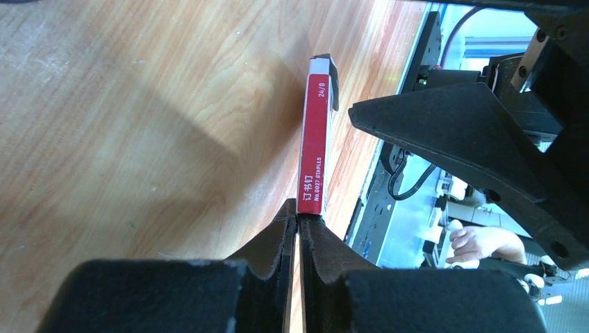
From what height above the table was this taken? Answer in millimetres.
It's 95 mm up.
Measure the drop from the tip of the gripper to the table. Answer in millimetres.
I'd estimate 19 mm.
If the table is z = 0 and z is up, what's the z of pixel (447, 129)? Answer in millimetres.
Its height is 74 mm.
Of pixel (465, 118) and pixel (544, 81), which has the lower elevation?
It's pixel (465, 118).
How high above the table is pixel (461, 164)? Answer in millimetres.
It's 84 mm up.
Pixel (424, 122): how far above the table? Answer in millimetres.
Its height is 63 mm.
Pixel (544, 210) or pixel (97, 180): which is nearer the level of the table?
It's pixel (97, 180).
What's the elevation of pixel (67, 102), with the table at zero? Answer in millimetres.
Its height is 0 mm.
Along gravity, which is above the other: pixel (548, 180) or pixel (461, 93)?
Pixel (548, 180) is higher.
